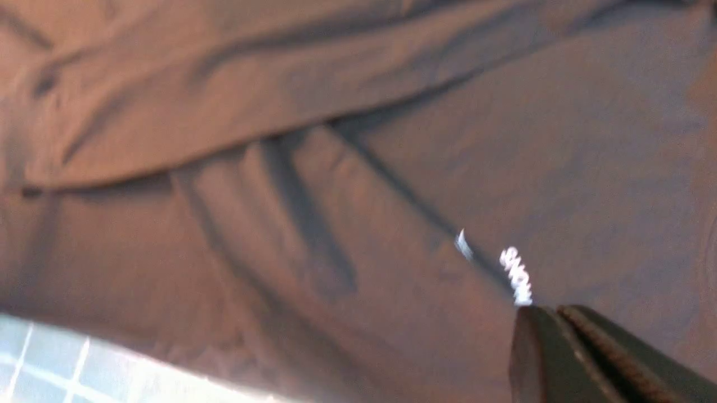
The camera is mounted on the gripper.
Operator: Find the distance between the surface at (x=382, y=18) and the camera. In mm, please.
Robot: about 342 mm
Operator: Camera distance of the surface at (x=144, y=110)? In mm, please.
Robot: about 377 mm
Operator: Find the real distance, not the image one, between the surface at (x=144, y=110) and the surface at (x=466, y=247). In mm, please.
Robot: about 254 mm
Operator: Give me the depth of the surface at (x=331, y=387). In mm, please.
Robot: about 340 mm
Operator: What is the depth value of the surface at (x=369, y=281)? In mm, please.
Robot: about 337 mm
